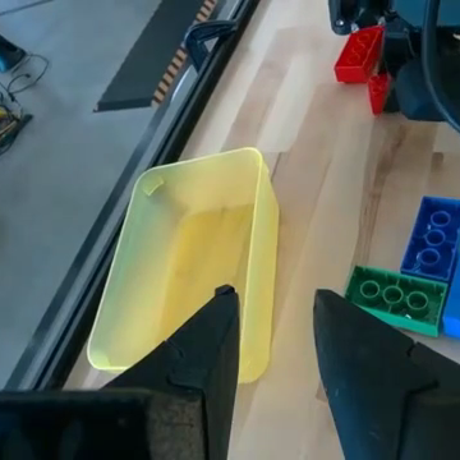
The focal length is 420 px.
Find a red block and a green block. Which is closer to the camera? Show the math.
Red block: at (382, 84), depth: about 38.3 cm
Green block: at (403, 298), depth: about 27.6 cm
Depths: 27.6 < 38.3
Closer to the camera: green block
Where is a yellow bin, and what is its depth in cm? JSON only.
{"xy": [201, 228], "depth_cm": 40.9}
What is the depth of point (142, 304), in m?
0.366
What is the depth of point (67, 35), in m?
3.151
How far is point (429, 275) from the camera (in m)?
0.273
